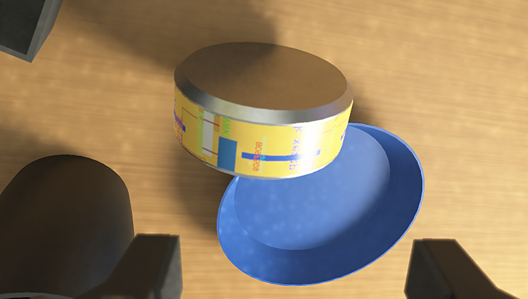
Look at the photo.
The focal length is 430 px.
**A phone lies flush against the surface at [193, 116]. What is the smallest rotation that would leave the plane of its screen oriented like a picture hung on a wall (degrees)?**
37

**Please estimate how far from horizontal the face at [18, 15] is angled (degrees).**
90

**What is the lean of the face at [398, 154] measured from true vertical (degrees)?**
31

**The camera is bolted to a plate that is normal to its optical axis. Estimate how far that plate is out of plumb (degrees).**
54

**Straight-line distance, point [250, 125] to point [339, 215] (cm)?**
18

